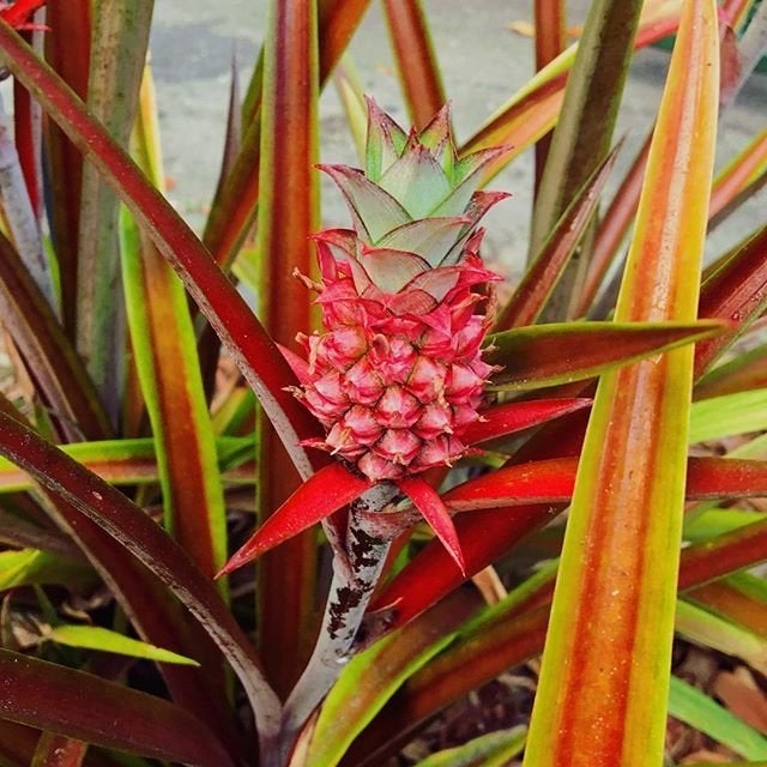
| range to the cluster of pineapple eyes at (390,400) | 52 cm |
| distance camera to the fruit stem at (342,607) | 63 cm |
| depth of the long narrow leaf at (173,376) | 79 cm |
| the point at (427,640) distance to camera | 78 cm |
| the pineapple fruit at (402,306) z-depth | 51 cm |
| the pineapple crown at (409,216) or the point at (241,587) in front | the pineapple crown at (409,216) |
